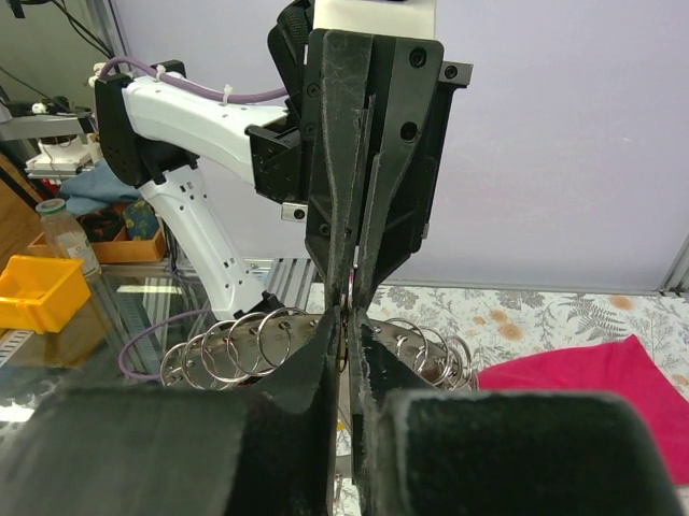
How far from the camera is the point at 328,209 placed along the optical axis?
0.204 m

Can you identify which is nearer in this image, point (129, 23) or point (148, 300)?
point (129, 23)

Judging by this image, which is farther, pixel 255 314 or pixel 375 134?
pixel 255 314

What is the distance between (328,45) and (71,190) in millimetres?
1025

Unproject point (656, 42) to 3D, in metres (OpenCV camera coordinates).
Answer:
(0.447, -0.320, 0.605)

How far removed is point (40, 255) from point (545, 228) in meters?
0.982

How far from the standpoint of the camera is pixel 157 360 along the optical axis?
0.678 metres

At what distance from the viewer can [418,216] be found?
0.706ft

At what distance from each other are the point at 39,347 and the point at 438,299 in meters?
0.698

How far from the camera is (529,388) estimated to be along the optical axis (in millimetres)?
591

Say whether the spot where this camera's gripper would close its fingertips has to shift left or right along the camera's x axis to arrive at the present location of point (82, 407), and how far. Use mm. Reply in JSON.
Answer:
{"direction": "left", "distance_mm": 21}

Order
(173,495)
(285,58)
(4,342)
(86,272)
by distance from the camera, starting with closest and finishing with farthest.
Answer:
1. (173,495)
2. (285,58)
3. (4,342)
4. (86,272)

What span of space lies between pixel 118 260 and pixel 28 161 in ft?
2.204

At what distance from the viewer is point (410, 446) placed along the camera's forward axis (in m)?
0.032

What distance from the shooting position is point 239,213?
849 millimetres

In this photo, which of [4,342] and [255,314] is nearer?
[255,314]

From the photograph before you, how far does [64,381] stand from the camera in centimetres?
64.5

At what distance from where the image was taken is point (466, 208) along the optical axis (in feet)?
2.595

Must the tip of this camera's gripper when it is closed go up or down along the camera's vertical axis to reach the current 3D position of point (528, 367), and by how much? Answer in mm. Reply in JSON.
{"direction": "down", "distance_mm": 139}

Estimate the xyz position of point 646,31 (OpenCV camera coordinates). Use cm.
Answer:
(42.8, -33.2, 59.8)

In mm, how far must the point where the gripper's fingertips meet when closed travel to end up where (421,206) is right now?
88

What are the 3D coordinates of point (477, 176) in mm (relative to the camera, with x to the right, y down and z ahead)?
(231, -154, 753)

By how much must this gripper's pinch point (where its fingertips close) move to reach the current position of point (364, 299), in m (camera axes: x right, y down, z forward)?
(0.007, -0.005, 0.005)

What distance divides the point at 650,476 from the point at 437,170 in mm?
194

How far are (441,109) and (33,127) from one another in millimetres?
799

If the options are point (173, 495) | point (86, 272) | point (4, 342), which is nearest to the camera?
point (173, 495)

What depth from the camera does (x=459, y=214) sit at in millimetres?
800
